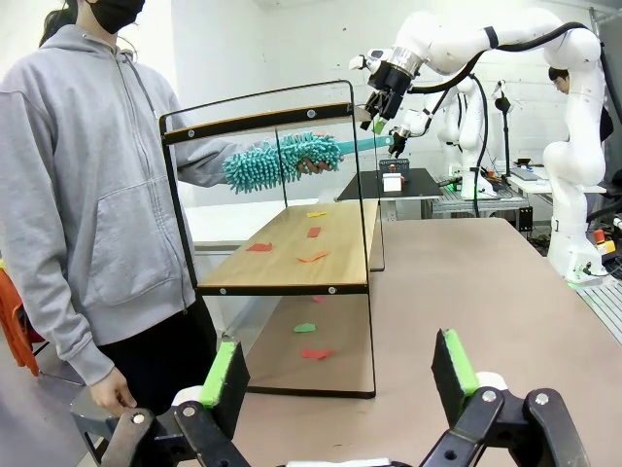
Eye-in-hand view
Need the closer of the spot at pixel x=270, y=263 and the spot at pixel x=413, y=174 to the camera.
spot at pixel x=270, y=263
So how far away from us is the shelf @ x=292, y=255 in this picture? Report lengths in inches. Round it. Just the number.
18
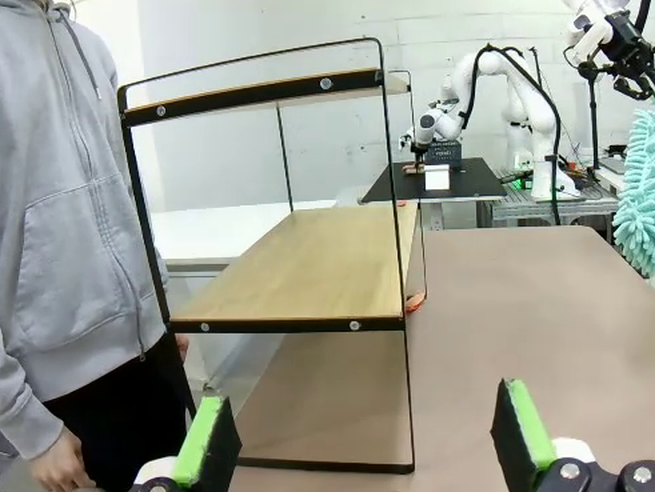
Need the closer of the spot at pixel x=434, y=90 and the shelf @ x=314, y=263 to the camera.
shelf @ x=314, y=263
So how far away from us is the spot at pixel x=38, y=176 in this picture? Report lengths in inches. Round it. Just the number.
21
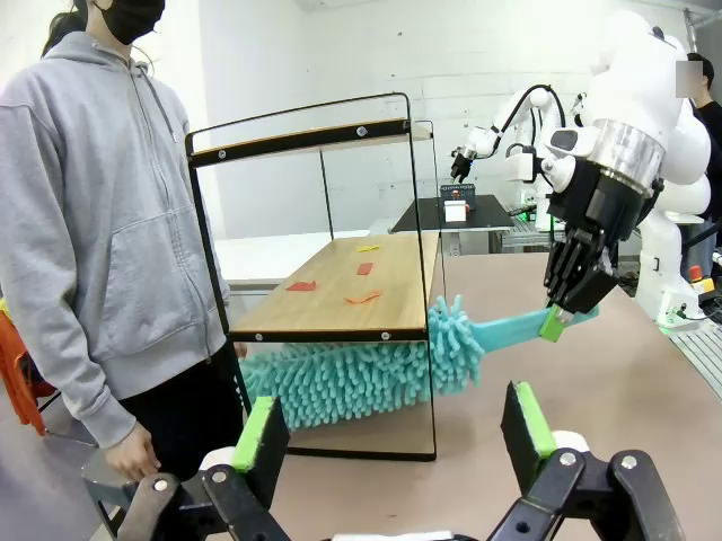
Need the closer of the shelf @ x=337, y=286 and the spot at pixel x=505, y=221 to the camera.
shelf @ x=337, y=286
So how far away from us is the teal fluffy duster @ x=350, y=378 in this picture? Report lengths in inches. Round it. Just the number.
16
